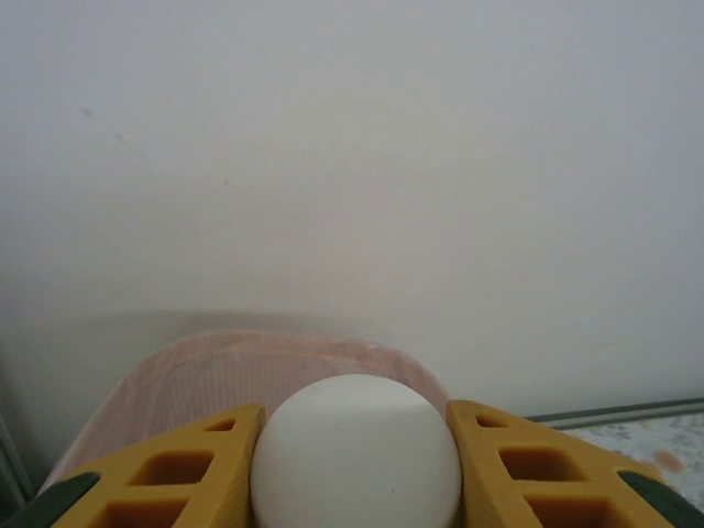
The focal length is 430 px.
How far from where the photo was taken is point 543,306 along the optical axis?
23.99 inches

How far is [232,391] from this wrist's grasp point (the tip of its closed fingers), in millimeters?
262

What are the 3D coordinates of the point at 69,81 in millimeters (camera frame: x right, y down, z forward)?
(-231, -152, 357)

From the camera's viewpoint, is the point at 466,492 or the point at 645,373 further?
the point at 645,373

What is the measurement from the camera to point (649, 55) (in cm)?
44.9

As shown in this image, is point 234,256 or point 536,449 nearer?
point 536,449

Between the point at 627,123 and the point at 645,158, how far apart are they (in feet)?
0.198

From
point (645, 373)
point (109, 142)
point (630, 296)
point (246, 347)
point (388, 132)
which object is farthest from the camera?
point (645, 373)

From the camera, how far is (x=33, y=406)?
1.698ft

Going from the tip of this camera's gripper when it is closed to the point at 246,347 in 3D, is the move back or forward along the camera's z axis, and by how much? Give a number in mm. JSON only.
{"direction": "forward", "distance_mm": 260}

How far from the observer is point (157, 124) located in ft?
1.271

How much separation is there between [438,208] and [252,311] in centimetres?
24.7

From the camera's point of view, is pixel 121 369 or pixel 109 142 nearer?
pixel 109 142

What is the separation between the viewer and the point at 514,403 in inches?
28.11

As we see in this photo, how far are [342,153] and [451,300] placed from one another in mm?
250

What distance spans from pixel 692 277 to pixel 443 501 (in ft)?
2.497

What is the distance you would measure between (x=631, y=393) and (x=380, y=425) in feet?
2.900

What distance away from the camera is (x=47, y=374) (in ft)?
1.637

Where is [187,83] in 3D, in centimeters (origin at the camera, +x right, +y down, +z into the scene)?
(-14.0, -15.8, 37.6)

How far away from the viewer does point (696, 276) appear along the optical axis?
2.120 feet

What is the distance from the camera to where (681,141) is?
0.512 metres

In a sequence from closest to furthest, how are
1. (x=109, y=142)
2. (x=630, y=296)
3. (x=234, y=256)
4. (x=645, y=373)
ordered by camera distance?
(x=109, y=142) → (x=234, y=256) → (x=630, y=296) → (x=645, y=373)

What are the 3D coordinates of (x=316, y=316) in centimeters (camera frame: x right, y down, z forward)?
(-3.8, 6.4, 53.5)

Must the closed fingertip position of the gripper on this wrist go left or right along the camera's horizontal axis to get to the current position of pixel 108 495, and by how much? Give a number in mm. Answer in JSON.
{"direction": "left", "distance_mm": 35}

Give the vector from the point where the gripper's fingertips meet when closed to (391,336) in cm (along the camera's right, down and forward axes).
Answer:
(5.6, 6.1, 48.4)

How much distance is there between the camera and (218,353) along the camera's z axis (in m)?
0.344
